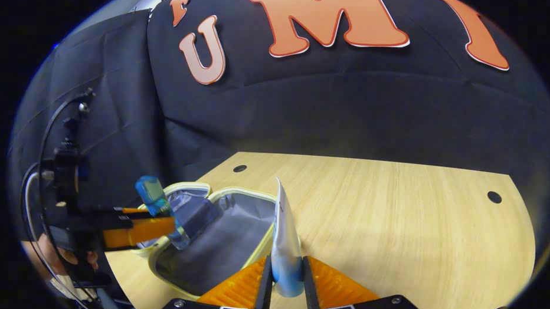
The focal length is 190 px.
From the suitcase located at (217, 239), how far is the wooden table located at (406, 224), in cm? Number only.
41.1
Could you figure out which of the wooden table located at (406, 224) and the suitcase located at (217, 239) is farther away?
suitcase
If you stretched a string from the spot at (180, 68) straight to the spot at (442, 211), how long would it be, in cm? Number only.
101.3
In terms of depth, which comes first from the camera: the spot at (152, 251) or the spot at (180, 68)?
spot at (152, 251)
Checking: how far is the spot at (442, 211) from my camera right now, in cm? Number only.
27.6
